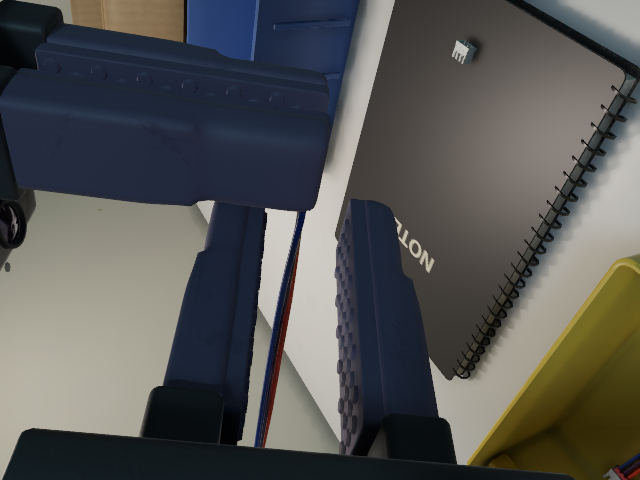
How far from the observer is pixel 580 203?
0.259m

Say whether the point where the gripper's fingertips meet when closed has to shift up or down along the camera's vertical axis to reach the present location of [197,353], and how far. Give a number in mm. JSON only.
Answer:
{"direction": "down", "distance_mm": 22}

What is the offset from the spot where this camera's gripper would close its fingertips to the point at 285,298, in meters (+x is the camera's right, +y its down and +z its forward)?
(-0.005, 0.019, 0.012)

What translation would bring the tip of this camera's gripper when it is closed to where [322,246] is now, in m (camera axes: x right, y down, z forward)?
(0.006, 0.010, 0.351)

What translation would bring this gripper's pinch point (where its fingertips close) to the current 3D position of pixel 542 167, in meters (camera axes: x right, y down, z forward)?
(0.105, -0.028, 0.128)

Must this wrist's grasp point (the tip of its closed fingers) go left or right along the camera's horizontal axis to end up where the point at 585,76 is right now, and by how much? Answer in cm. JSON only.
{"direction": "right", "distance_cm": 11.1}

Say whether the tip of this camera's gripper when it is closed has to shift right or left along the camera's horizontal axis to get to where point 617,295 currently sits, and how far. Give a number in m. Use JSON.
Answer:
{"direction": "right", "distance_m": 0.109}

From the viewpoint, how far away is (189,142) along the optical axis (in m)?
0.095

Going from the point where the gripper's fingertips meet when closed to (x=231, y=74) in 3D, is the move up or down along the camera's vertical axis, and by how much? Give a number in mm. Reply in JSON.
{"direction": "up", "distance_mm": 27}

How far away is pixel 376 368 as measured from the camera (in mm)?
93

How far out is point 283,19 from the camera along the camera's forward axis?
0.337 meters

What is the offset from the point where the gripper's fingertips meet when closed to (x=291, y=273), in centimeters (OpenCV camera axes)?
(-0.3, 1.3, 0.7)

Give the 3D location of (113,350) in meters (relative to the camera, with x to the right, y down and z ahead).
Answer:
(-0.215, 0.115, 0.592)

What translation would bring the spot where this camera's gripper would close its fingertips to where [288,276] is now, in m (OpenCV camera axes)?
(-0.004, 0.013, 0.005)

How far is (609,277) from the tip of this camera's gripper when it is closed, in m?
0.116

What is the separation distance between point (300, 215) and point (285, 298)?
29 millimetres

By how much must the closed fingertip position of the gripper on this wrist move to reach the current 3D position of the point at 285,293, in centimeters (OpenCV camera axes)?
(-0.5, 1.8, 1.0)

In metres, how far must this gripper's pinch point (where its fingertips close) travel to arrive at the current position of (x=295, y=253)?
0.008
